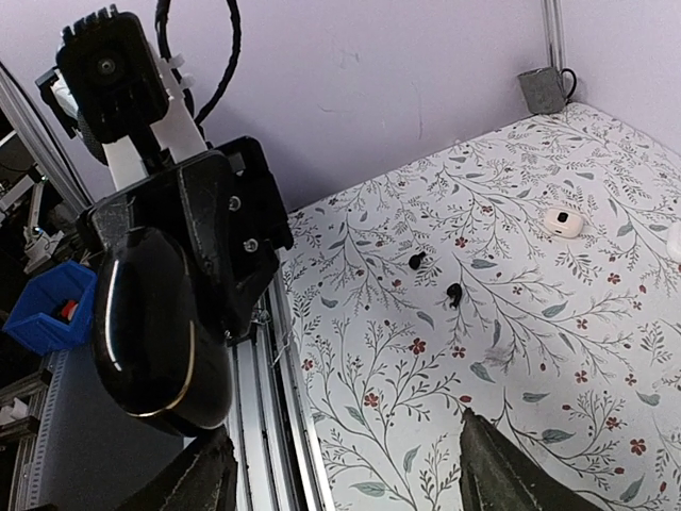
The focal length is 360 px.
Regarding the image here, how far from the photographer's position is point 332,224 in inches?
23.12

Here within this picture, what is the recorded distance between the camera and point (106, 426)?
42.1cm

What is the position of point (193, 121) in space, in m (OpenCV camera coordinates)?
(-0.073, -0.065, 0.161)

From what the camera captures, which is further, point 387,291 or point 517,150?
point 517,150

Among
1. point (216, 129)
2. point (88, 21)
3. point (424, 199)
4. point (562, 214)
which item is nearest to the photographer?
point (88, 21)

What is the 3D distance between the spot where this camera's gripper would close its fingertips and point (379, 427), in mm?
265

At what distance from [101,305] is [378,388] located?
1.088 feet

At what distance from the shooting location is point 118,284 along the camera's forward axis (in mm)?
70

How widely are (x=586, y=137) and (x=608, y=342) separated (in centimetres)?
42.1

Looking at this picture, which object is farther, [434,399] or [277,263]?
[434,399]

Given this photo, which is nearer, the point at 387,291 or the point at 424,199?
the point at 387,291

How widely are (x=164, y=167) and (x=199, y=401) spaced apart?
4.96 inches

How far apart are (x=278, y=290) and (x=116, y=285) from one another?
0.45 meters

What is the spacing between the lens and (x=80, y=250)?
91.8cm

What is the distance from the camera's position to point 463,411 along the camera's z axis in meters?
0.31

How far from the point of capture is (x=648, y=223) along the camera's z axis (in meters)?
0.37

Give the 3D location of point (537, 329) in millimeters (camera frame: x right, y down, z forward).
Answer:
(207, 80, 341)

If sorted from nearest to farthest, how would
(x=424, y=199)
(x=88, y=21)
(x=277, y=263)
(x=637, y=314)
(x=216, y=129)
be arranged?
(x=88, y=21) → (x=277, y=263) → (x=637, y=314) → (x=424, y=199) → (x=216, y=129)

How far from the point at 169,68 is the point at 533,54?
775mm

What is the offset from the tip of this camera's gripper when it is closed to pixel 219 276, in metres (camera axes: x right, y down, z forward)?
(-0.039, -0.045, 0.014)

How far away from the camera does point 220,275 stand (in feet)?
0.35

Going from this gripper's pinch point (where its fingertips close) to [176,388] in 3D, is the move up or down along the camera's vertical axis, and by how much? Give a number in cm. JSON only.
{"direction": "up", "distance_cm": 2.5}

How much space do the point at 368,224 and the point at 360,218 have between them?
0.073 ft

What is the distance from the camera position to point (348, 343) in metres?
0.41

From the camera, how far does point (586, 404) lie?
0.876 ft

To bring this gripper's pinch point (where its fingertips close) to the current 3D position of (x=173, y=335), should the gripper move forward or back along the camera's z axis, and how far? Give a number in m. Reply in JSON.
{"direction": "back", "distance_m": 0.023}

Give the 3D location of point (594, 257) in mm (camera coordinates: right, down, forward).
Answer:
(310, 4, 373)
